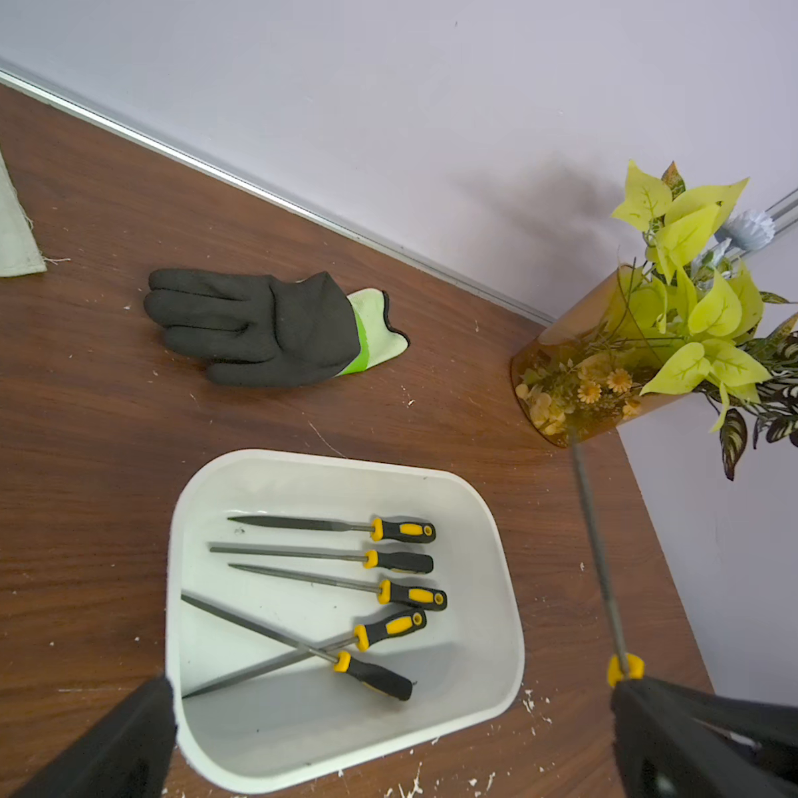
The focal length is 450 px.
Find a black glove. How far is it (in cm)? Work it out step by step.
Location: (274, 330)
Edge pixels: (162, 326), (357, 331)
Apparent size = sqrt((357 - 162)^2 + (331 - 326)^2) = 195 px
Physical size: about 16.9 cm
Depth = focal length * physical size / apparent size = 450 * 16.9 / 195 = 39.0 cm
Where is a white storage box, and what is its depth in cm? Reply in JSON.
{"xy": [269, 733], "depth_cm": 27.1}
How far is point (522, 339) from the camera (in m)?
0.66
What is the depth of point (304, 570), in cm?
32.6
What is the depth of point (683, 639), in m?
0.59
